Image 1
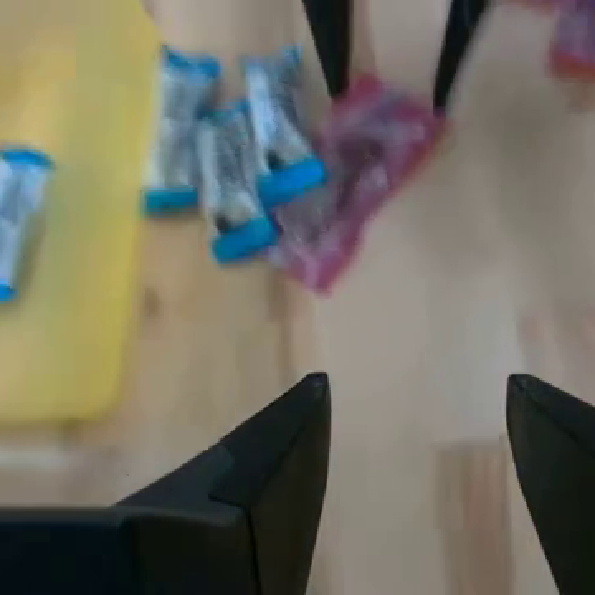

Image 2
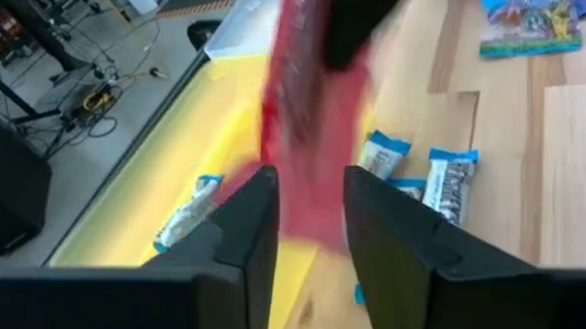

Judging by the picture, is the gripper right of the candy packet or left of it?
Left.

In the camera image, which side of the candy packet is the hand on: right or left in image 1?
Right.

